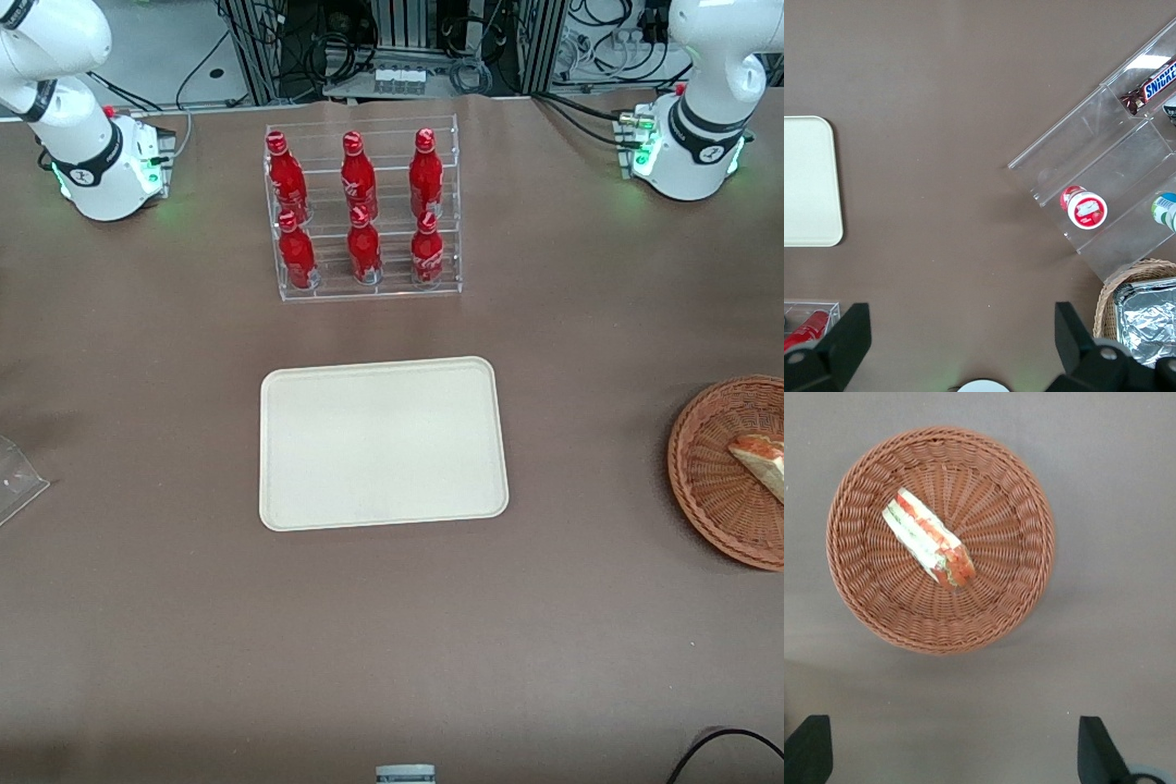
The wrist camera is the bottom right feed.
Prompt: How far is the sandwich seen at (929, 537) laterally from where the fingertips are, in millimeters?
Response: Best guess: 55mm to the left.

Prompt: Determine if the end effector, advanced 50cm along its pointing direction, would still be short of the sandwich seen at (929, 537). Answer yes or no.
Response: No

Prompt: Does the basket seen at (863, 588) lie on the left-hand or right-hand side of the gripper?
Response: It's left for the basket seen at (863, 588).

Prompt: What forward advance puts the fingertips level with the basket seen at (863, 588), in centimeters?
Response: Estimated 41.2cm.

